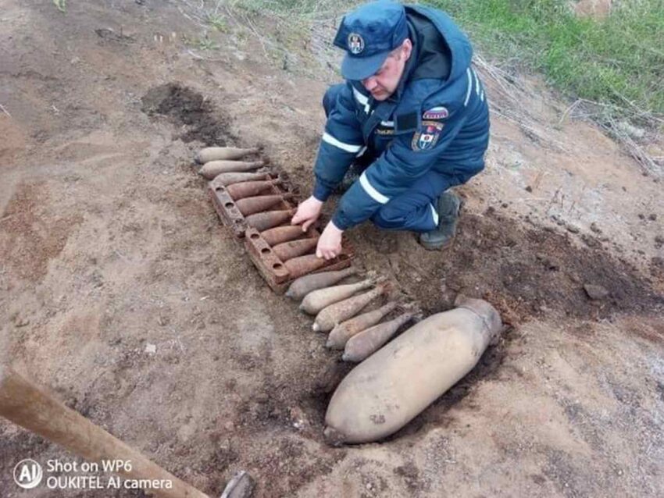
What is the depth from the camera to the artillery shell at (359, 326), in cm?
312.9
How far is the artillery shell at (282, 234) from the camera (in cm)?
354.3
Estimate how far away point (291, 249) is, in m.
3.48
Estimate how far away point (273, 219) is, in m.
3.62
